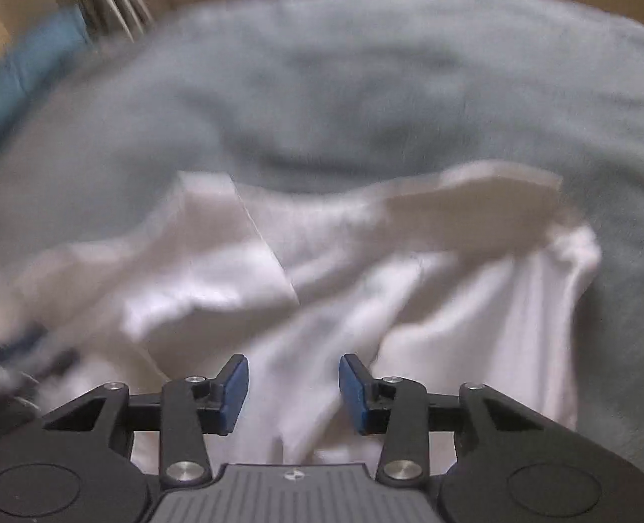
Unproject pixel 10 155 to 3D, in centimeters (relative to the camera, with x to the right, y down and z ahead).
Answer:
(-58.7, -21.4, 51.0)

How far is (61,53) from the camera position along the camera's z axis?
2.204 ft

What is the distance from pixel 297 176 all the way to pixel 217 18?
1.603 feet

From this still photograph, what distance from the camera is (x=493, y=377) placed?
0.486 ft

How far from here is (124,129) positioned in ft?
1.311

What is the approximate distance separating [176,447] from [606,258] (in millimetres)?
254

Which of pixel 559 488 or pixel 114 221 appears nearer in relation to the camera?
pixel 559 488

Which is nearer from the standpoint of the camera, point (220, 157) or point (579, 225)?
point (579, 225)

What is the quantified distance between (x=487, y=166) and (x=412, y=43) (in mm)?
208

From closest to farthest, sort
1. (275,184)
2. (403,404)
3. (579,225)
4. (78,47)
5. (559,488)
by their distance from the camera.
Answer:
1. (559,488)
2. (403,404)
3. (579,225)
4. (275,184)
5. (78,47)

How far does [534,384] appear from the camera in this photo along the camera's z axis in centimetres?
14.1

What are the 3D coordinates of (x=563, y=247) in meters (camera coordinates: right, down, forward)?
(0.134, -0.009, 0.177)

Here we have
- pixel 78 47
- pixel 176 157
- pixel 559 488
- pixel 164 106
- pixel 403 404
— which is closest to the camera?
pixel 559 488

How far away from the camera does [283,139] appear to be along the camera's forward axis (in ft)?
1.013

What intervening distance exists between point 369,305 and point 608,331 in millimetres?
149

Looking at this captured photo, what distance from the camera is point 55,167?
0.408 m

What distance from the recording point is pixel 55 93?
2.005ft

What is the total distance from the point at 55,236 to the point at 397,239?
0.343 m

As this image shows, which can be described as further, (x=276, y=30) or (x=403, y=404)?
(x=276, y=30)

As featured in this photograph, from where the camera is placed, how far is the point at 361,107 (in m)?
0.311

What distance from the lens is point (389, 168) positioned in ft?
0.870

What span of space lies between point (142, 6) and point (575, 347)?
5.163ft

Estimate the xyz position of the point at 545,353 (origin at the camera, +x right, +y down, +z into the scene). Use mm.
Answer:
(102, 40, 145)
